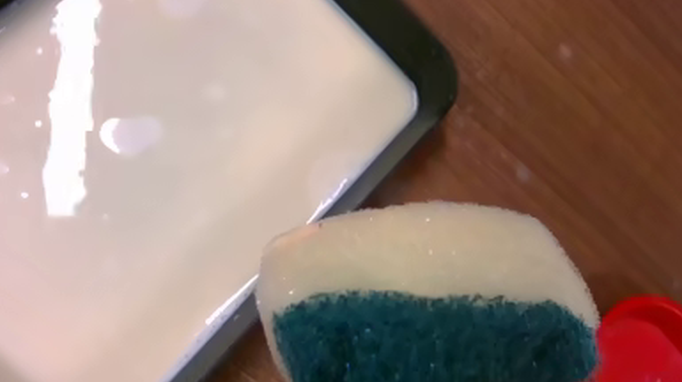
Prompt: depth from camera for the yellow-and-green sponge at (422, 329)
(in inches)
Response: 2.9

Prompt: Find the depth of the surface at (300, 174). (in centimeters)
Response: 30.1

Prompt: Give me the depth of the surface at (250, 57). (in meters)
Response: 0.307

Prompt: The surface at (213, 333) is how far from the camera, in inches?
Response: 10.9

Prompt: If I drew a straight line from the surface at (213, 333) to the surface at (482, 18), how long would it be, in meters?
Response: 0.239

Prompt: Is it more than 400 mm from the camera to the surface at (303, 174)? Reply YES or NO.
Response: NO

